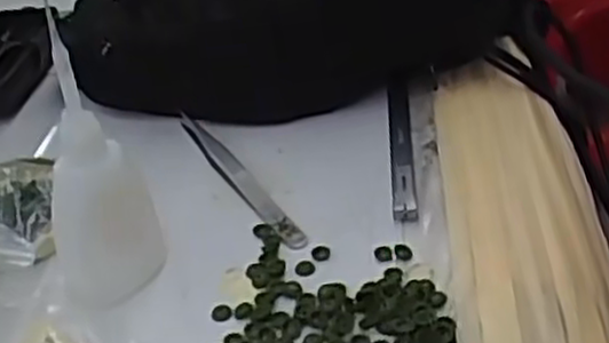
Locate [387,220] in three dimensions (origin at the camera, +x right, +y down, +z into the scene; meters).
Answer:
(0.037, 0.022, 0.390)

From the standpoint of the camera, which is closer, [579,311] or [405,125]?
[579,311]

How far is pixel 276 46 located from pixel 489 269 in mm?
178

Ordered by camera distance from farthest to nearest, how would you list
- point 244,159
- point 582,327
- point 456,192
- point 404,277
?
point 244,159 → point 456,192 → point 404,277 → point 582,327

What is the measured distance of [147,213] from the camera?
361 mm

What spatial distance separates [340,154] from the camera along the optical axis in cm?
44.1

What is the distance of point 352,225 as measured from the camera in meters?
0.39

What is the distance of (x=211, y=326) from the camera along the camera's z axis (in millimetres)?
348

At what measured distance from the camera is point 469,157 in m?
0.42

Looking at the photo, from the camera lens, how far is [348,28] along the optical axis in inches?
18.25

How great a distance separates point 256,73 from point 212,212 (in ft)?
0.32

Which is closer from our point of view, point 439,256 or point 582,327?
point 582,327

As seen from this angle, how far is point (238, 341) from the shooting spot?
1.107 ft

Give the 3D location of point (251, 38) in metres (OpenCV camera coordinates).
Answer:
(-0.029, -0.072, 0.460)

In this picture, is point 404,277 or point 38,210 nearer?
point 404,277

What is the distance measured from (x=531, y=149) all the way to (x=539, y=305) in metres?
0.11

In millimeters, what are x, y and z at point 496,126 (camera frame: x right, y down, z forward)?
(98, -23, 440)

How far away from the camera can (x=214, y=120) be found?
1.563ft

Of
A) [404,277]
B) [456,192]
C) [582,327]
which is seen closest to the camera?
[582,327]

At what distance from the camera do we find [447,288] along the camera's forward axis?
0.35 meters

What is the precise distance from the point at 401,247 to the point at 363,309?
0.133ft

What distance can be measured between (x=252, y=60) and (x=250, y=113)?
0.098 ft
